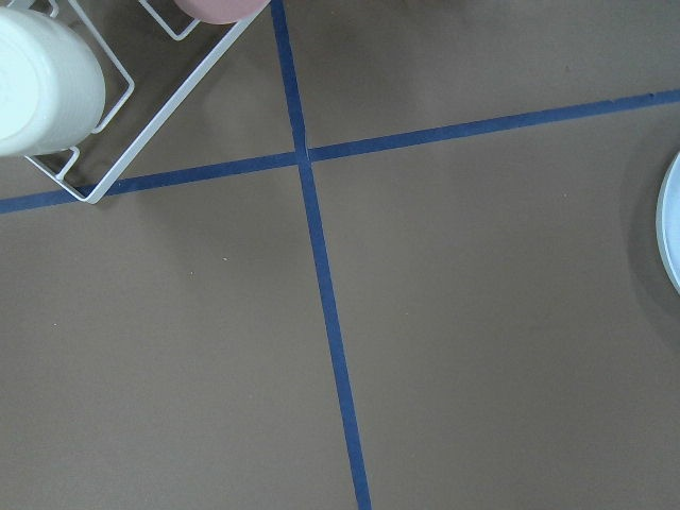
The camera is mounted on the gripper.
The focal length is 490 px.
camera depth of point (109, 210) ... 0.350 m
distance camera to point (515, 256) ... 0.362 m
point (497, 183) camera range ... 0.362 m
camera depth of point (248, 168) ... 0.355 m
